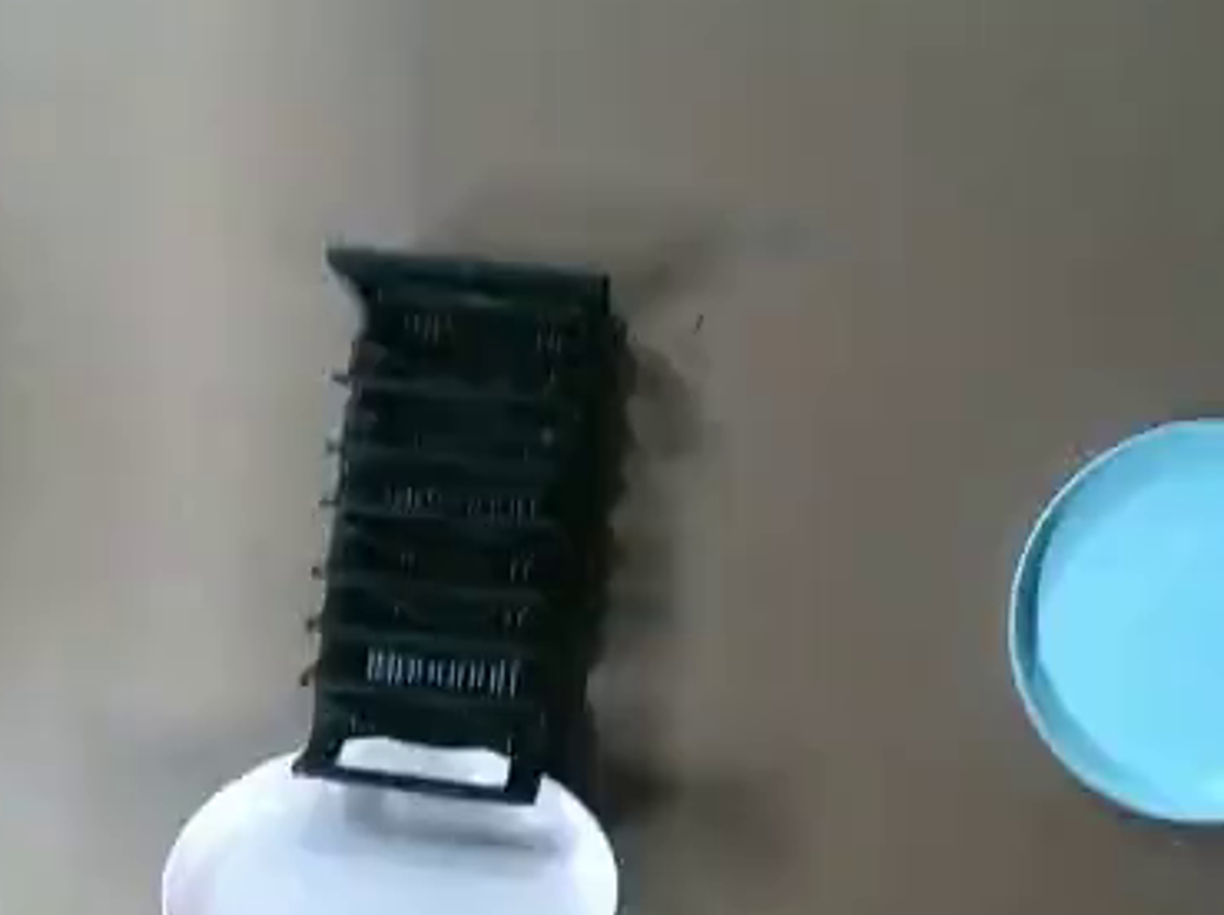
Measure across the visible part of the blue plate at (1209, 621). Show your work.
Actual size: about 18.6 cm
Opposite edges: (1214, 419), (1214, 820)
Size in the image = 820 - 419 = 401 px
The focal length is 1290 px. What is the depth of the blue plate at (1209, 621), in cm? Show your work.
Distance = focal length * actual size / size in the image = 1290 * 18.6 / 401 = 59.8 cm
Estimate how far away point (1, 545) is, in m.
0.620
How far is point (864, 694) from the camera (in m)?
0.611
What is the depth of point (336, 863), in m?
0.558
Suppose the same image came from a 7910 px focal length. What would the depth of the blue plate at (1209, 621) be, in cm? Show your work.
Distance = focal length * actual size / size in the image = 7910 * 18.6 / 401 = 366.9 cm
